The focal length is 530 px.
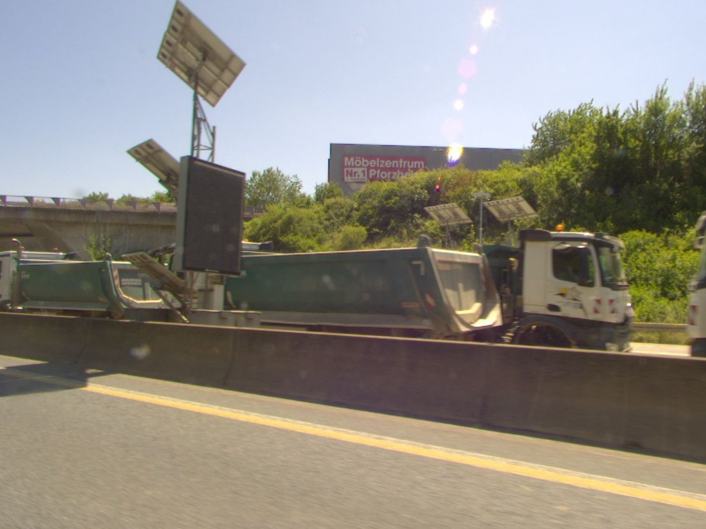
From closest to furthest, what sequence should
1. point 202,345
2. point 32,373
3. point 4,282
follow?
point 202,345, point 32,373, point 4,282

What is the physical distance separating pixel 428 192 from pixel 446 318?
3562 cm

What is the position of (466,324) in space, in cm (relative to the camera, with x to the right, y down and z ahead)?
(215, 108, 991)

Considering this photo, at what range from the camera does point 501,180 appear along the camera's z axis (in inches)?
1576

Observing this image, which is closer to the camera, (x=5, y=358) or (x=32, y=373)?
(x=32, y=373)

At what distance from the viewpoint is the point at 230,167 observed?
10994 mm

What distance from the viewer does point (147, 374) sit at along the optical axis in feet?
29.2

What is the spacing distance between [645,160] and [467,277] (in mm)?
27701

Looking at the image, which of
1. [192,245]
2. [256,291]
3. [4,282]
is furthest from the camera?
[4,282]

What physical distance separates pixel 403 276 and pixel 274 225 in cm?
3482

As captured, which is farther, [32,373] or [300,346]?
[32,373]

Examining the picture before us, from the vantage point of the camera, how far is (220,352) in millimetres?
8196

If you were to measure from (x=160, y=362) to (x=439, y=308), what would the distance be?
4.81 m

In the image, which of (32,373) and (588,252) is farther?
(588,252)

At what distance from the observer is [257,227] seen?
5105cm

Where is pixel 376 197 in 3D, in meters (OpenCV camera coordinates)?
(2.03, -5.47, 45.75)

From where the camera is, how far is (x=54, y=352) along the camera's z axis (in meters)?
10.9

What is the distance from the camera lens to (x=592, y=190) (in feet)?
107

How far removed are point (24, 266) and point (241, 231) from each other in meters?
12.7

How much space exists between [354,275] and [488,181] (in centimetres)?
3237

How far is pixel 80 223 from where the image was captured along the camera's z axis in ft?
184

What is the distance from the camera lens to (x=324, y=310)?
1169 cm

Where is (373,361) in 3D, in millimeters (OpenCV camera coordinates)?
(266, 1148, 6546)
